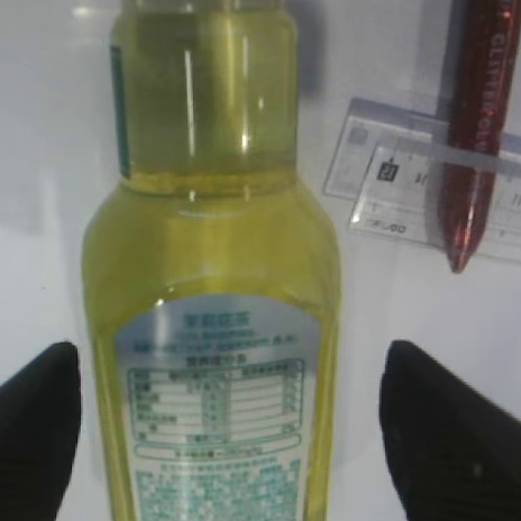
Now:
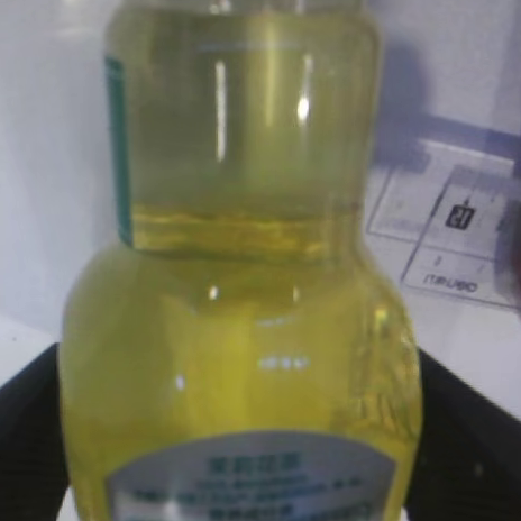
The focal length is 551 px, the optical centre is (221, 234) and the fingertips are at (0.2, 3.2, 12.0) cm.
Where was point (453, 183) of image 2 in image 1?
[381, 146]
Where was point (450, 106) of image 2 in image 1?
[380, 93]
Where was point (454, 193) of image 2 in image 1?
[384, 156]
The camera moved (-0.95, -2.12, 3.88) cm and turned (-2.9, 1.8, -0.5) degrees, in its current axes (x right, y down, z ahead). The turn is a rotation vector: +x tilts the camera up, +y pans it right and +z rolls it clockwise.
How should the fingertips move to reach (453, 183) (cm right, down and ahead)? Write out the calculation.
Match in image 1: (381, 146)
Lens distortion: small
With the camera's turn undone = (381, 146) rotated by (2.9, -1.8, 0.5) degrees = (365, 119)
Disparity in x = 365 - 453 = -88 px
Pixels from centre = 365 - 221 = 144 px
Depth = (focal length * move right - pixels from centre * move ahead) / disparity = (551 * (-0.95) - 144 * 3.88) / (-88) = (-523.45 - 558.72) / (-88) = -1082.17 / (-88) = 12.3 cm
Right of the camera = (x - centre x) * depth / focal length = (453 - 221) * 12.3 / 551 = 5.2 cm
Down from the camera = (y - centre y) * depth / focal length = (183 - 234) * 12.3 / 551 = -1.1 cm
From the fingertips = (right, down, depth) - fingertips = (5.2, -1.1, 12.3) - (0.2, 3.2, 12.0) = (5.0, -4.3, 0.3) cm
Would closing now pinch that exact spot? no
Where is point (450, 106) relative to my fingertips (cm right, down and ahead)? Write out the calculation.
Match in image 1: (380, 93)
Lens distortion: small
With the camera's turn undone = (380, 93) rotated by (2.9, -1.8, 0.5) degrees = (365, 66)
Disparity in x = 365 - 450 = -85 px
Pixels from centre = 365 - 221 = 144 px
Depth = (focal length * move right - pixels from centre * move ahead) / disparity = (551 * (-0.95) - 144 * 3.88) / (-85) = (-523.45 - 558.72) / (-85) = -1082.17 / (-85) = 12.7 cm
Right of the camera = (x - centre x) * depth / focal length = (450 - 221) * 12.7 / 551 = 5.3 cm
Down from the camera = (y - centre y) * depth / focal length = (106 - 234) * 12.7 / 551 = -3.0 cm
From the fingertips = (right, down, depth) - fingertips = (5.3, -3.0, 12.7) - (0.2, 3.2, 12.0) = (5.1, -6.2, 0.7) cm
Would closing now pinch that exact spot? no
